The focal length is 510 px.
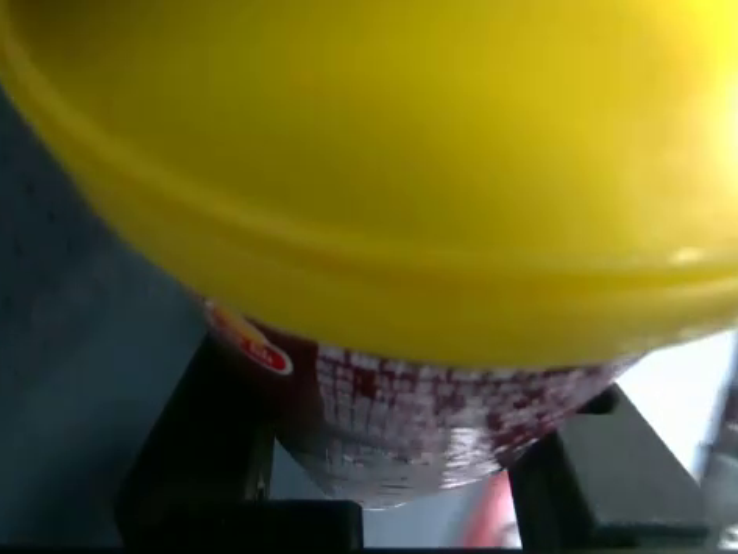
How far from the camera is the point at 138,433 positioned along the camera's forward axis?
12.27 inches

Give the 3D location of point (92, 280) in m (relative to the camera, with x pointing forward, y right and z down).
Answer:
(0.344, -0.191, 0.002)

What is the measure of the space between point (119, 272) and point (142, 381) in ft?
0.287

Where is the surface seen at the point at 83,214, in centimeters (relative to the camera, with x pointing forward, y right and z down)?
(31.5, -18.1, -4.0)

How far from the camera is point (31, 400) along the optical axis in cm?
31.8

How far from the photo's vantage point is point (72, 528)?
282 millimetres

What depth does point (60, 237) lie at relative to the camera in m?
0.306

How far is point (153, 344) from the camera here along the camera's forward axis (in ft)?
1.134

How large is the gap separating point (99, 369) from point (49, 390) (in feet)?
0.108

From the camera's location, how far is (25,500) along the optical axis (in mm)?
286

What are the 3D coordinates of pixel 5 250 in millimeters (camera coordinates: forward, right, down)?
(275, -204, -15)

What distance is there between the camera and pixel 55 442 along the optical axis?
0.999 feet

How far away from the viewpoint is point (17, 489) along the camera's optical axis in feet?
0.946

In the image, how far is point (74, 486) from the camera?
29.3 centimetres

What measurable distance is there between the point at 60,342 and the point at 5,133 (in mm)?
149
